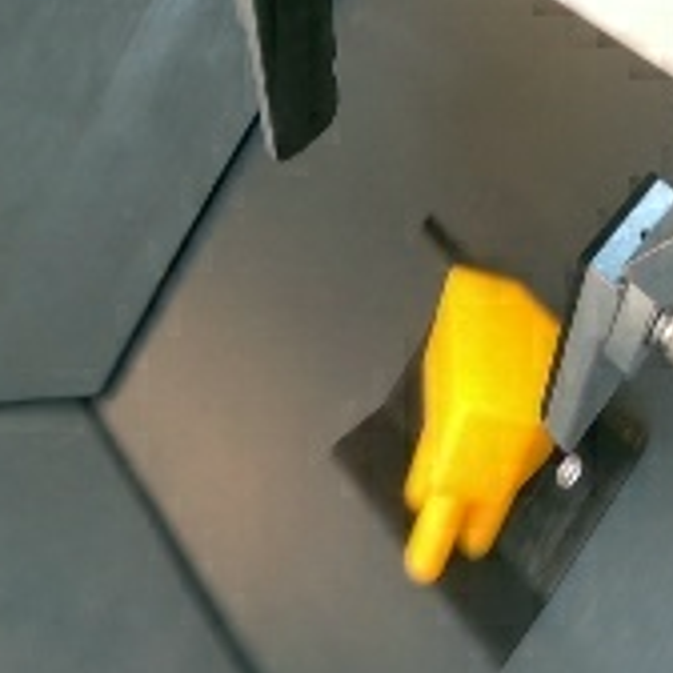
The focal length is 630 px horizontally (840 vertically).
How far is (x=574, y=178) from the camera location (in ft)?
1.089

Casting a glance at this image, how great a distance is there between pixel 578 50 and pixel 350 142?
0.462ft

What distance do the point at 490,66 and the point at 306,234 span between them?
13.6 cm

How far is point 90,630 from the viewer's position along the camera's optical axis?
37.8cm

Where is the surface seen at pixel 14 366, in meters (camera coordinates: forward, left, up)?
(0.446, 0.219, -0.016)

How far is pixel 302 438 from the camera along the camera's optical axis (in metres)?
0.385

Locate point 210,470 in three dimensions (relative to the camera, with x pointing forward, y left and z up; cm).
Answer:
(41.2, 8.1, -6.6)

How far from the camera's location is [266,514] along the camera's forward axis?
15.33 inches

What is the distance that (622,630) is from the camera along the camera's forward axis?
291mm

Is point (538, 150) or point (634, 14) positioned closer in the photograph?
point (634, 14)

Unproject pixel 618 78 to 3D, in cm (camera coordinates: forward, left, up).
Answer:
(32.9, -15.3, 10.5)

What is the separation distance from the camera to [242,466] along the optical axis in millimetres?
401

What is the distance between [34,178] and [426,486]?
29.2 centimetres

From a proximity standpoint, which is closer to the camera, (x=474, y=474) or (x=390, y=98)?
(x=474, y=474)

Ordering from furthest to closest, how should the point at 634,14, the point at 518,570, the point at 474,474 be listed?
the point at 518,570 > the point at 474,474 > the point at 634,14

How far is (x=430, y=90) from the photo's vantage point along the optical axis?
1.239 ft

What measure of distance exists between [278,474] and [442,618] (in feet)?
0.395

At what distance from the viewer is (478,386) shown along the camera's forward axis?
229 mm

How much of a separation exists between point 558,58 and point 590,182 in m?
0.059

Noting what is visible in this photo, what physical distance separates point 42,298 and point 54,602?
0.495 feet

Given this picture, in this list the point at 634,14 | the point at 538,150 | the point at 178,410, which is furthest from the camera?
the point at 178,410

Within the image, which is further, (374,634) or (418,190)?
(418,190)

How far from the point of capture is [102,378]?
45.5 centimetres
